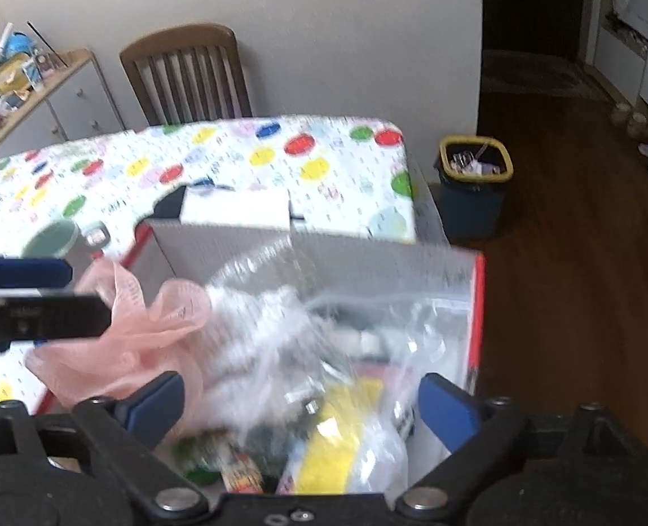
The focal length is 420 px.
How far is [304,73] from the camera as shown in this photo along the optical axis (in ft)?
4.162

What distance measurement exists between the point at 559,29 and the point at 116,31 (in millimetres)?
2775

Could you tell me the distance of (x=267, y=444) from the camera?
9.64 inches

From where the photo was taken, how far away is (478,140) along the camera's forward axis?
1.330 meters

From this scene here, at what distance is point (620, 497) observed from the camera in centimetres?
4.6

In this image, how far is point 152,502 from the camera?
5.2 cm

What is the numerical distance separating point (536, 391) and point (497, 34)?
96.93 inches

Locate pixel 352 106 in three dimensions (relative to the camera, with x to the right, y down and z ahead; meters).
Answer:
(0.100, -0.527, 1.347)

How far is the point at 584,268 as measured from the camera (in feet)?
4.209

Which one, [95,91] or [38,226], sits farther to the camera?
[95,91]

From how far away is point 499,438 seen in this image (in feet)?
0.241

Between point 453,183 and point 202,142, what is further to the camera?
point 453,183

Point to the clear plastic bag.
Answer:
(290, 341)

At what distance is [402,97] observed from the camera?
1299 mm

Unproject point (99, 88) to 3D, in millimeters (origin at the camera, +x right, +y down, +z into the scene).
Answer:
(-812, -653, 1284)

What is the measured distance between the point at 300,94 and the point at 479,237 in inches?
31.07

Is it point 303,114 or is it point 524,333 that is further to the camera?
point 303,114

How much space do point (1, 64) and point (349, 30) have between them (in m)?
1.171
